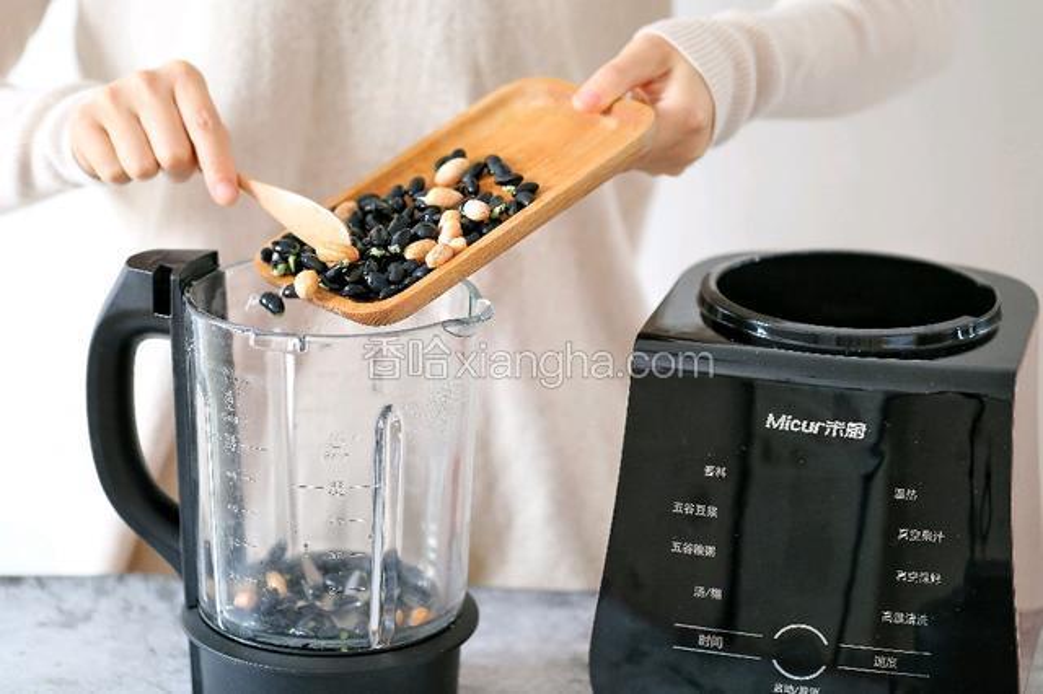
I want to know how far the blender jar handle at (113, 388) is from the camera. 42.7 in.
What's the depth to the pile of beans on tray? Close to 44.2 in.
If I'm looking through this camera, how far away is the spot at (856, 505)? 39.9 in from the camera.
